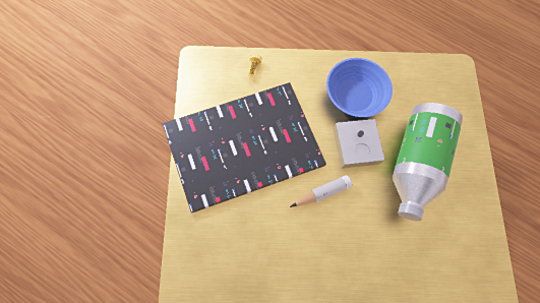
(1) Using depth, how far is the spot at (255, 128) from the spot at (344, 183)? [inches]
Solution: 5.9 inches
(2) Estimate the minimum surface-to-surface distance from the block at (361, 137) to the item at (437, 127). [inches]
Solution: 0.6 inches
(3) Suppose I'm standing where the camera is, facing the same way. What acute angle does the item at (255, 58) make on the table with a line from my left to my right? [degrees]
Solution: 76 degrees
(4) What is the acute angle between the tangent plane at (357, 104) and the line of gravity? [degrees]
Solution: 90 degrees
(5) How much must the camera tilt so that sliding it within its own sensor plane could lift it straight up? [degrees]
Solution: 71 degrees
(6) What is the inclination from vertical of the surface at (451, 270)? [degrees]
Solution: 90 degrees
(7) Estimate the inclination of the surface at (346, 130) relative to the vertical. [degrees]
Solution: 90 degrees
